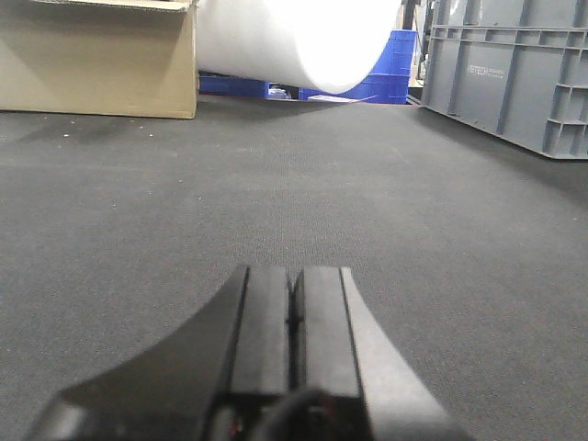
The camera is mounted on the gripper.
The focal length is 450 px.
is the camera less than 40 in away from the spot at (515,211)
yes
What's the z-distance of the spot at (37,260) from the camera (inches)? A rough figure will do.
It's about 16 in away.
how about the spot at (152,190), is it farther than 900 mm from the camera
no
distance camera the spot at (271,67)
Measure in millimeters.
About 1125 mm.
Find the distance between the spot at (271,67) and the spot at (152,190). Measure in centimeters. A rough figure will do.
About 64 cm apart.
